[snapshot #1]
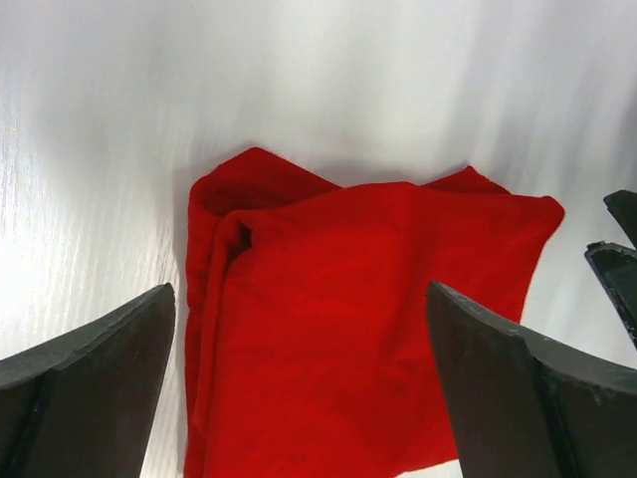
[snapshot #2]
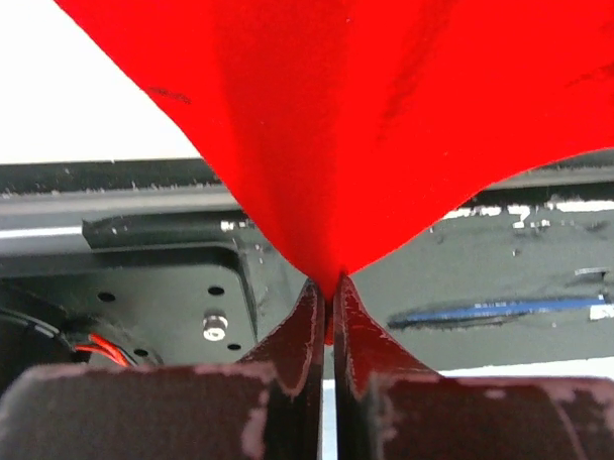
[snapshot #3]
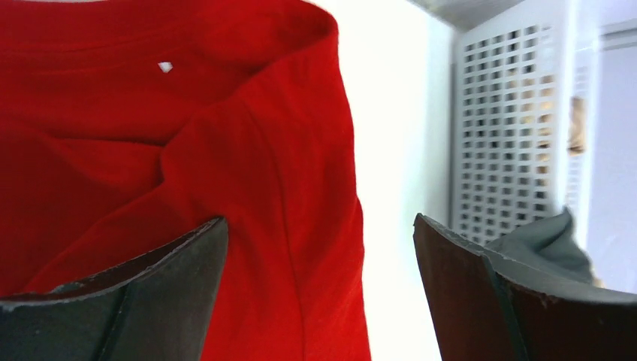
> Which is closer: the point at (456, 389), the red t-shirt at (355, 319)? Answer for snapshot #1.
The point at (456, 389).
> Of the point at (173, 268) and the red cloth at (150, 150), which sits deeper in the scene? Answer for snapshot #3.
The red cloth at (150, 150).
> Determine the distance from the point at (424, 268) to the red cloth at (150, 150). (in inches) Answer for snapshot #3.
5 inches.
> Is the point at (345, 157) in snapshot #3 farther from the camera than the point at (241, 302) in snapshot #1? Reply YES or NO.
NO.
